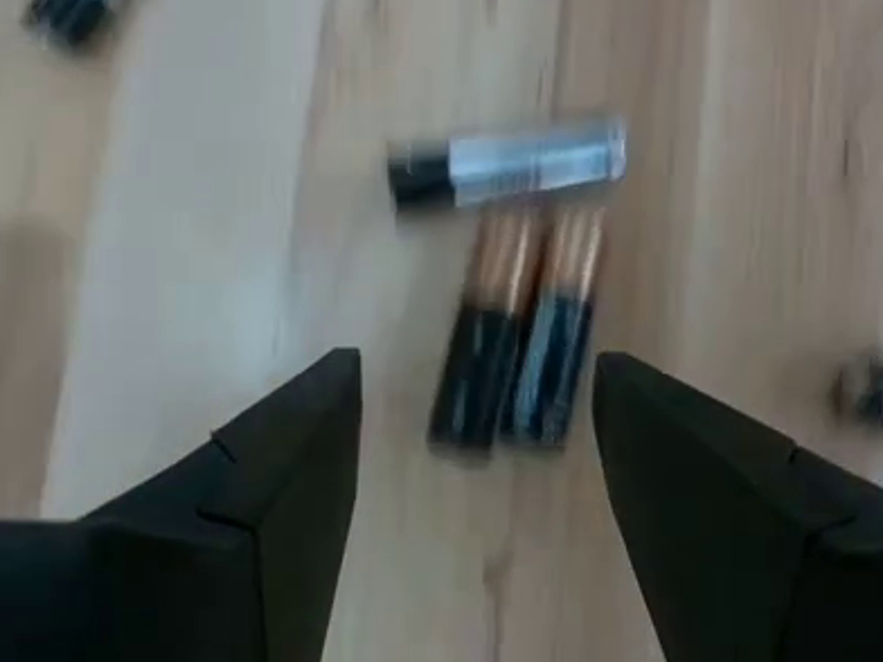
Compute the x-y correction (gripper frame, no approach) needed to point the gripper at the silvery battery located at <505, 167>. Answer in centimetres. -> 0.9 cm right; 2.1 cm up
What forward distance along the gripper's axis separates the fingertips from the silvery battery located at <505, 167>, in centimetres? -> About 5.8 cm
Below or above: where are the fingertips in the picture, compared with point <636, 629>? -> Above
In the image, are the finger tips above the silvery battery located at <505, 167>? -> No
